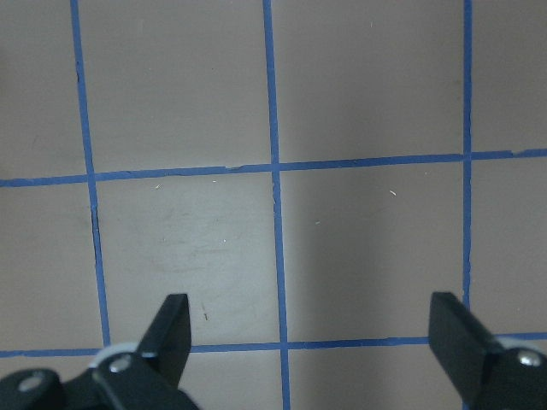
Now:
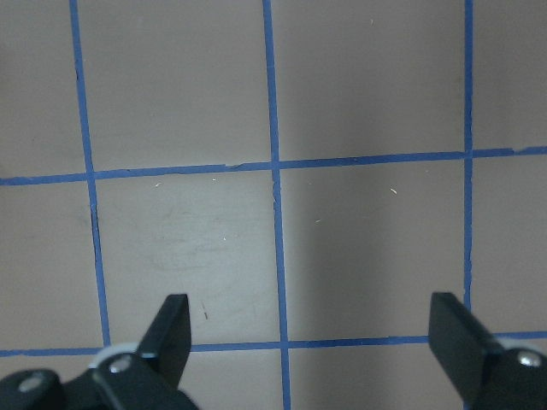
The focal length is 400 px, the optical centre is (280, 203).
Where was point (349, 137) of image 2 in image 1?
[349, 140]
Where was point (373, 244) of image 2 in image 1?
[372, 246]
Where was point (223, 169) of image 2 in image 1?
[223, 171]
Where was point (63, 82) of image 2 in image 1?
[64, 84]
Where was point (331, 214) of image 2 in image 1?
[330, 216]
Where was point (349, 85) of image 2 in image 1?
[348, 88]
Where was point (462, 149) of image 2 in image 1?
[461, 152]
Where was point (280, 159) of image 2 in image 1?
[280, 161]
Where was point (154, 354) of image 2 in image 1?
on the gripper
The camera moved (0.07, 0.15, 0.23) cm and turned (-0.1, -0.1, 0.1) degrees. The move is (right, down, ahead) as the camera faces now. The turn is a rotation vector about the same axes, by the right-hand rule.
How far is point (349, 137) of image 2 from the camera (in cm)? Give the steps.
Same point in image 1: (349, 140)
Lens distortion: small
Without the rotation = (349, 140) rotated by (0.1, 0.1, -0.1) degrees = (350, 139)
Parallax in y = 139 - 137 = 2 px, too small to triangulate
Estimated depth ≈ 49.9 cm
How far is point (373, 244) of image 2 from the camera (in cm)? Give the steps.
Same point in image 1: (372, 246)
Lens distortion: small
Without the rotation = (372, 246) rotated by (0.1, 0.1, -0.1) degrees = (373, 245)
Parallax in y = 245 - 244 = 1 px, too small to triangulate
Estimated depth ≈ 51.3 cm
